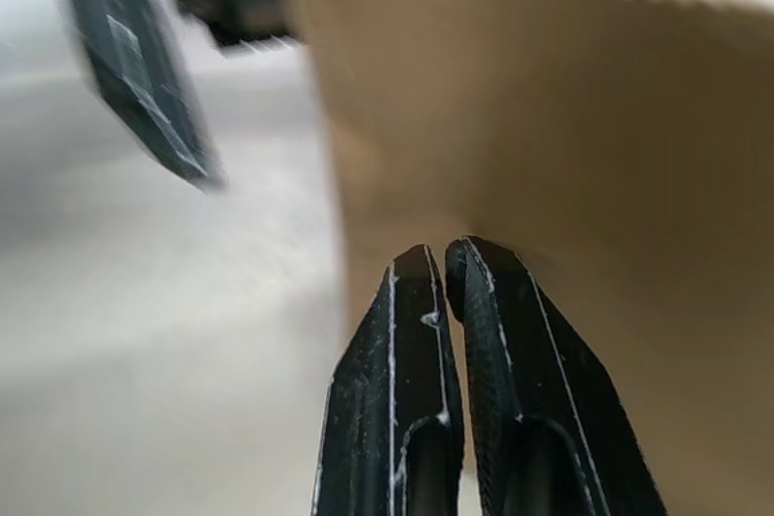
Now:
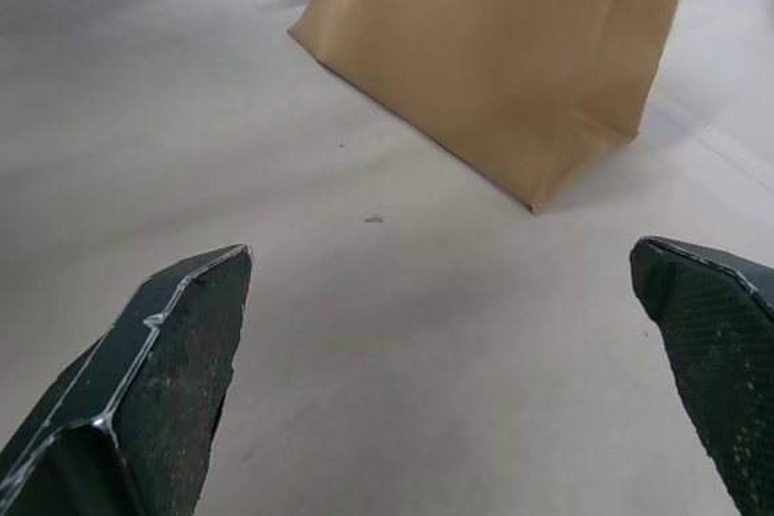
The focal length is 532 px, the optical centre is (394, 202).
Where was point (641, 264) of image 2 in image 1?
on the gripper
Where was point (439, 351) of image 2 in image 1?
out of view
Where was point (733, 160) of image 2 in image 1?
out of view
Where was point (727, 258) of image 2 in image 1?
on the gripper
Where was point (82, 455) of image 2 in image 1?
on the gripper
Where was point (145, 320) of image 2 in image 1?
on the gripper
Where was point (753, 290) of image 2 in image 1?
on the gripper
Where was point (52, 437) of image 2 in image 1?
on the gripper
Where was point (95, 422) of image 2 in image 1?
on the gripper
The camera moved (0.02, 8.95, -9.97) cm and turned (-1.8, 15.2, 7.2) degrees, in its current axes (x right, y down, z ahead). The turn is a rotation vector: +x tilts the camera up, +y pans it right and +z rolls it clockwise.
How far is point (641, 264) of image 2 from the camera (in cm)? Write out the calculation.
Match in image 1: it moves with the camera, so can't triangulate
Estimated depth: about 9.8 cm
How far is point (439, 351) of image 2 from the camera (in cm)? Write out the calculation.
Match in image 1: out of view, so can't triangulate
Estimated depth: about 18.8 cm
